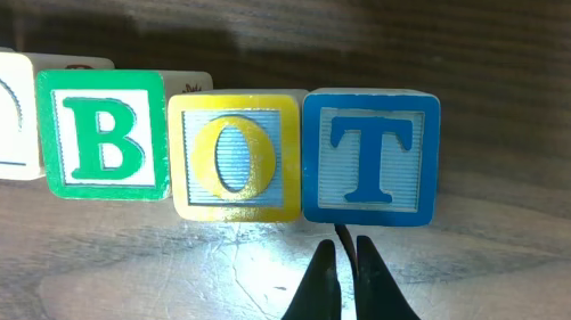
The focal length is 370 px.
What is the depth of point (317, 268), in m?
0.077
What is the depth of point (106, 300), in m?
0.124
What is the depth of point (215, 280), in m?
0.122
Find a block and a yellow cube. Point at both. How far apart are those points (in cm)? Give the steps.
Block: at (369, 126), depth: about 8.1 cm
Yellow cube: at (233, 126), depth: about 8.2 cm
Difference across the image: about 3.0 cm
Depth difference = 8.2 - 8.1 = 0.1 cm
Distance = sqrt(difference across the image^2 + depth difference^2) = sqrt(3.0^2 + 0.1^2) = 3.0 cm
